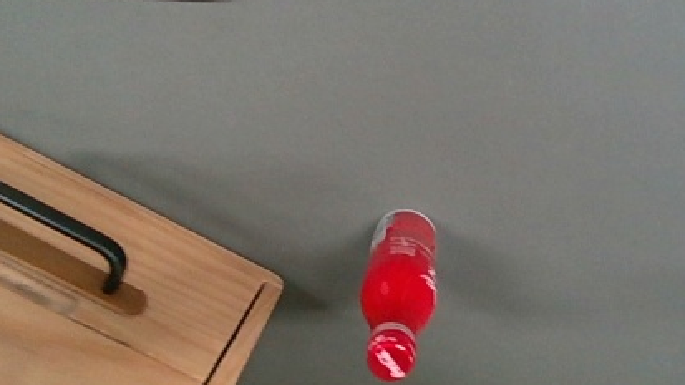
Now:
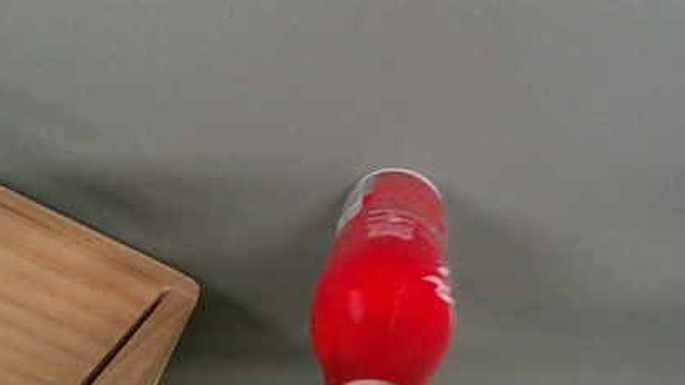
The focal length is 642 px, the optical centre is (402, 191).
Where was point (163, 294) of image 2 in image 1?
[263, 284]
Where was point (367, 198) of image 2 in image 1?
[389, 229]
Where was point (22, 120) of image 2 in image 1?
[177, 176]
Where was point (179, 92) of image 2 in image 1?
[274, 161]
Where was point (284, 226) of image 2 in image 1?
[335, 243]
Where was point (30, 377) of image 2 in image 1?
[209, 326]
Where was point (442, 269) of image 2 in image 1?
[430, 272]
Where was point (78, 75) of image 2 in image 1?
[213, 151]
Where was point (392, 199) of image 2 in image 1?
[404, 230]
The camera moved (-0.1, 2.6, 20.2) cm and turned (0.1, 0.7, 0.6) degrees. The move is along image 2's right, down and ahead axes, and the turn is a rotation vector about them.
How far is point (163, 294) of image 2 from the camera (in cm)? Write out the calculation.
In image 1: (263, 284)
Lens distortion: small
Without the rotation = (263, 284) rotated by (-0.1, -0.7, -0.6) degrees = (256, 287)
Disparity in x = 256 - 163 = 93 px
Pixels from centre = 256 - 402 = -146 px
Depth = (focal length * move right - pixels from centre * move ahead) / disparity = (642 * (-0.1) - (-146) * 20.2) / 93 = (-64.2 - (-2949.2)) / 93 = 2885 / 93 = 31.0 cm
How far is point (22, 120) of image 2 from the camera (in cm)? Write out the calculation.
In image 1: (177, 176)
Lens distortion: small
Without the rotation = (177, 176) rotated by (-0.1, -0.7, -0.6) degrees = (168, 179)
Disparity in x = 168 - 22 = 146 px
Pixels from centre = 168 - 402 = -234 px
Depth = (focal length * move right - pixels from centre * move ahead) / disparity = (642 * (-0.1) - (-234) * 20.2) / 146 = (-64.2 - (-4726.8)) / 146 = 4662.6 / 146 = 31.9 cm
